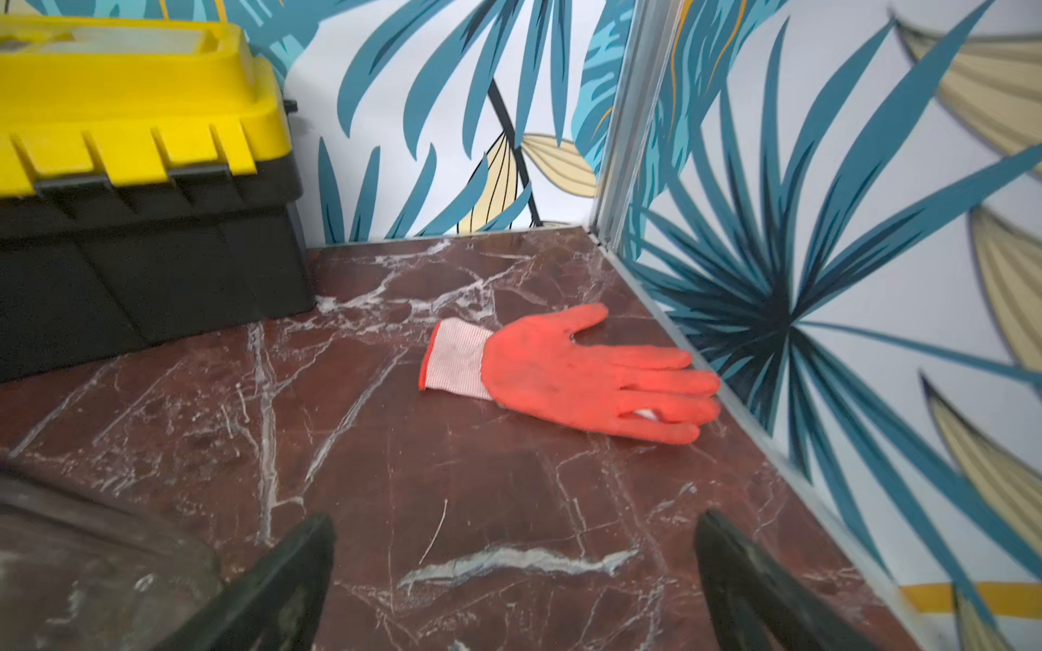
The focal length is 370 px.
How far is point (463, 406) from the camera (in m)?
0.27
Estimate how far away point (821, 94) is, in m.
0.26
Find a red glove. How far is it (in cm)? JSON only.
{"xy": [576, 371], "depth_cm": 29.2}
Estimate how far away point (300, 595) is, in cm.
8.1
